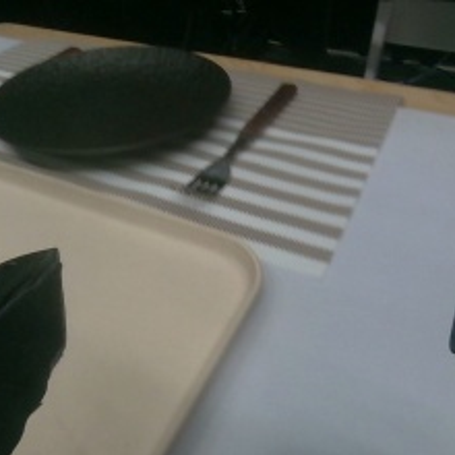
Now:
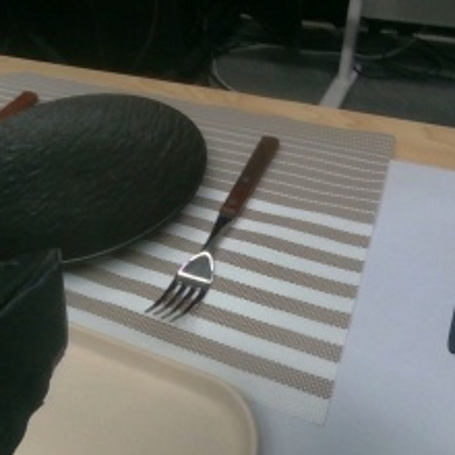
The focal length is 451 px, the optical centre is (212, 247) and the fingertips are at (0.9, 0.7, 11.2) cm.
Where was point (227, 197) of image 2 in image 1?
[246, 122]
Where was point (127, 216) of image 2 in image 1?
[156, 129]
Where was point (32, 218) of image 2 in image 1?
[72, 129]
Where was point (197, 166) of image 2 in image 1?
[221, 96]
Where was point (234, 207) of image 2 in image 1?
[252, 130]
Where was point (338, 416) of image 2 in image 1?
[335, 277]
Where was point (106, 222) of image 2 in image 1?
[138, 133]
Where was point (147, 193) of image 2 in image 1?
[175, 116]
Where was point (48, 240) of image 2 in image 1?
[86, 143]
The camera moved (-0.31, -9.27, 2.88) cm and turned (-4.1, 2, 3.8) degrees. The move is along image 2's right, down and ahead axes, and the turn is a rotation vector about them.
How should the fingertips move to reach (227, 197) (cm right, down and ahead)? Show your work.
Match in image 1: (246, 122)
Lens distortion: small
Without the rotation = (246, 122) rotated by (4.1, -2, -3.8) degrees = (221, 85)
Disparity in y = 85 − 197 = -112 px
Pixels from centre = 85 − 247 = -162 px
Depth = (focal length × move down − pixels from centre × move ahead) ÷ disparity = (451 × (-9.27) − (-162) × 2.88) ÷ (-112) = (-4180.77 − (-466.56)) ÷ (-112) = -3714.21 ÷ (-112) = 33.2 cm
Right of the camera = (x − centre x) × depth ÷ focal length = (227 − 212) × 33.2 ÷ 451 = 1.1 cm
Down from the camera = (y − centre y) × depth ÷ focal length = (197 − 247) × 33.2 ÷ 451 = -3.7 cm
From the fingertips = (right, down, depth) − fingertips = (1.1, -3.7, 33.2) − (0.9, 0.7, 11.2) = (0.2, -4.4, 22.0) cm
Between the fingers? no
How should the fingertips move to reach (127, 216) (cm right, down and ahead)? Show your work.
Match in image 1: (156, 129)
Lens distortion: small
Without the rotation = (156, 129) rotated by (4.1, -2, -3.8) degrees = (130, 98)
Disparity in y = 98 − 216 = -118 px
Pixels from centre = 98 − 247 = -149 px
Depth = (focal length × move down − pixels from centre × move ahead) ÷ disparity = (451 × (-9.27) − (-149) × 2.88) ÷ (-118) = (-4180.77 − (-429.12)) ÷ (-118) = -3751.65 ÷ (-118) = 31.8 cm
Right of the camera = (x − centre x) × depth ÷ focal length = (127 − 212) × 31.8 ÷ 451 = -6.0 cm
Down from the camera = (y − centre y) × depth ÷ focal length = (216 − 247) × 31.8 ÷ 451 = -2.2 cm
From the fingertips = (right, down, depth) − fingertips = (-6.0, -2.2, 31.8) − (0.9, 0.7, 11.2) = (-6.9, -2.9, 20.6) cm
Between the fingers? no
